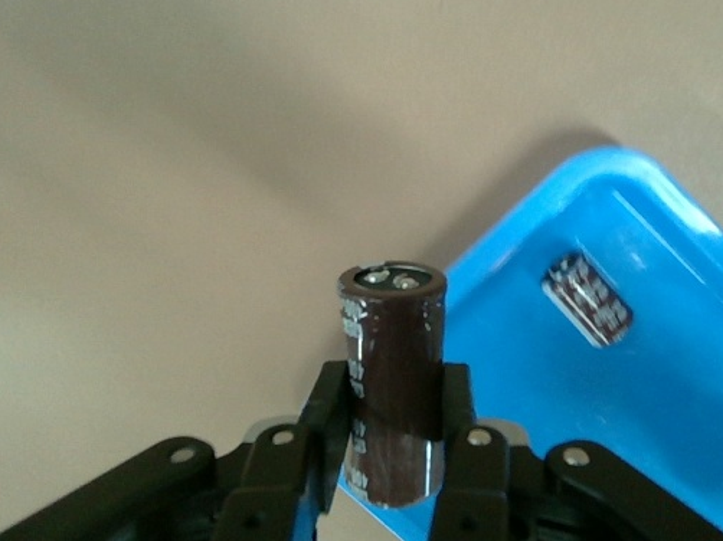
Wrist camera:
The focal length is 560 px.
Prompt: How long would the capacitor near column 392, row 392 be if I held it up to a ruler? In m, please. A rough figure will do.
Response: 0.07 m

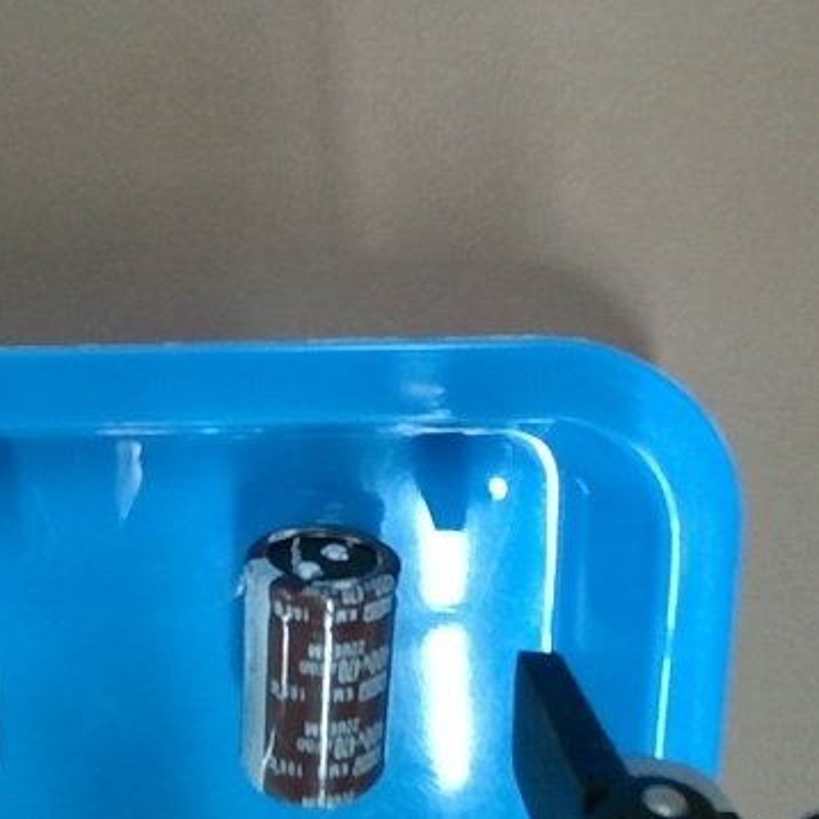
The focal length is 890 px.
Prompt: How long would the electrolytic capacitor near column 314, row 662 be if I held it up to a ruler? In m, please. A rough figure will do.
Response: 0.05 m

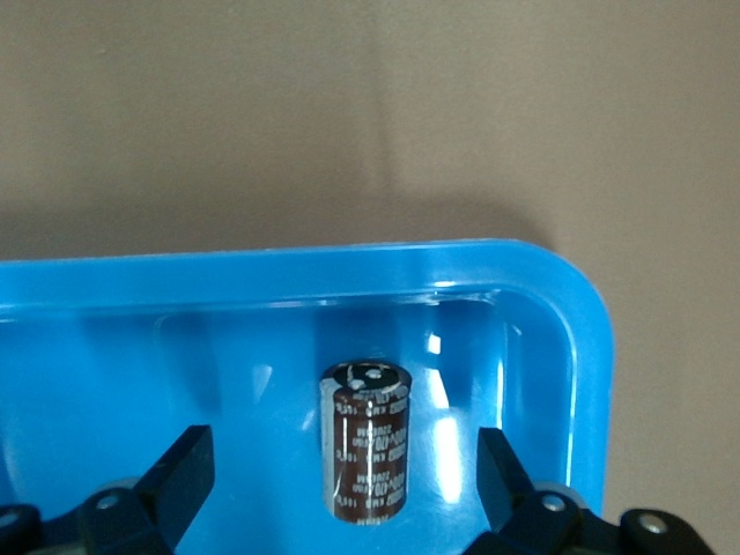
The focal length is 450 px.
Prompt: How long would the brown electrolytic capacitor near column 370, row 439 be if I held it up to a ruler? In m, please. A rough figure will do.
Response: 0.05 m

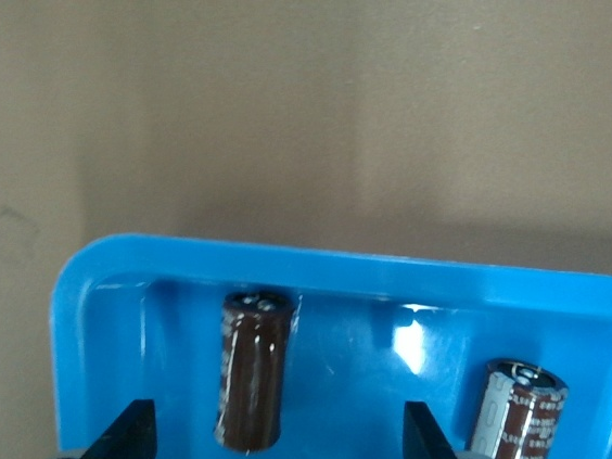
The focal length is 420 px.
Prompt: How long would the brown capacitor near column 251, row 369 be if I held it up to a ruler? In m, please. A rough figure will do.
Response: 0.07 m

